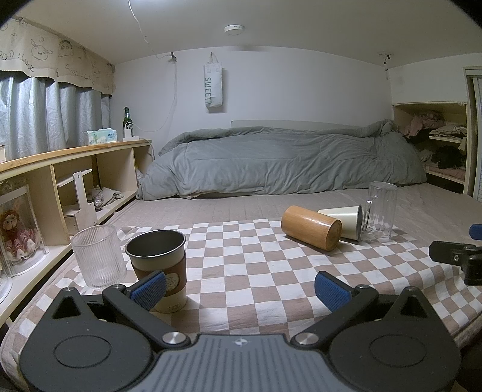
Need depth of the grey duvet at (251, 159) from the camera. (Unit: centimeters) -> 118.8 cm
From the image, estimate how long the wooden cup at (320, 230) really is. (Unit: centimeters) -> 13.5 cm
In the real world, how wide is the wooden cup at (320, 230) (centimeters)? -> 6.7 cm
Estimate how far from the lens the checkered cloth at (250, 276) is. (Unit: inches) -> 15.1 in
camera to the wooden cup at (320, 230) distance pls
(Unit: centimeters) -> 42.9 cm
